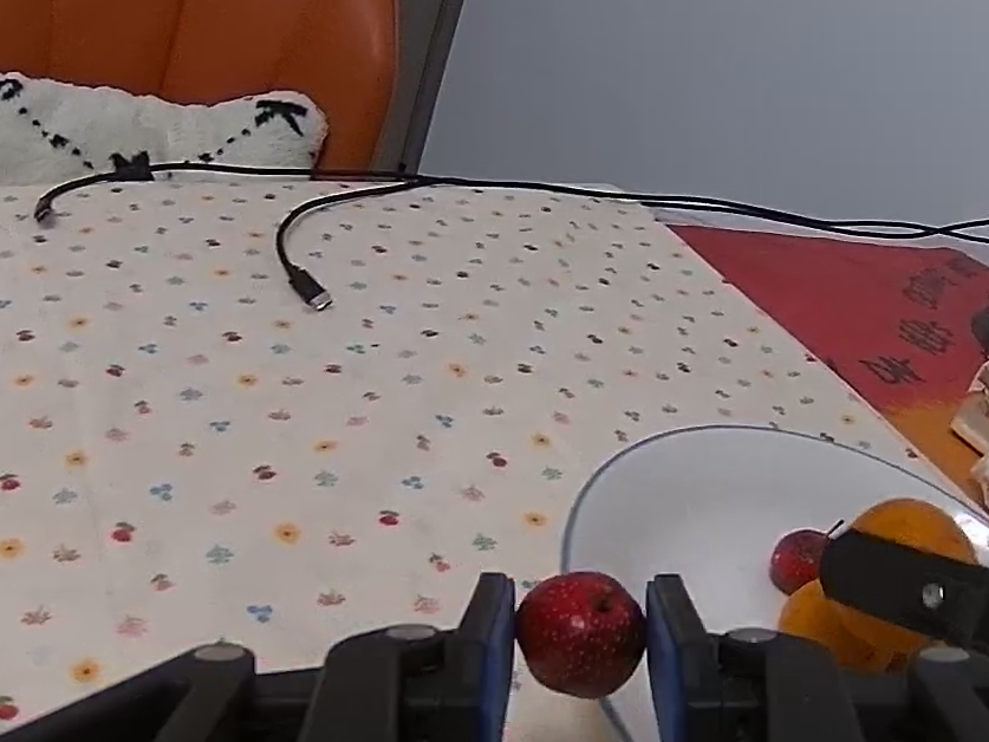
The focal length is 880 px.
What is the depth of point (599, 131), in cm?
140.0
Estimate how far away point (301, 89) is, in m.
0.763
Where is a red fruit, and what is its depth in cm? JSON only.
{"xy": [577, 624], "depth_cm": 13.8}
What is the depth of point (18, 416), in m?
0.261
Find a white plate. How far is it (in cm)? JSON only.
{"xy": [701, 502], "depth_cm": 30.8}
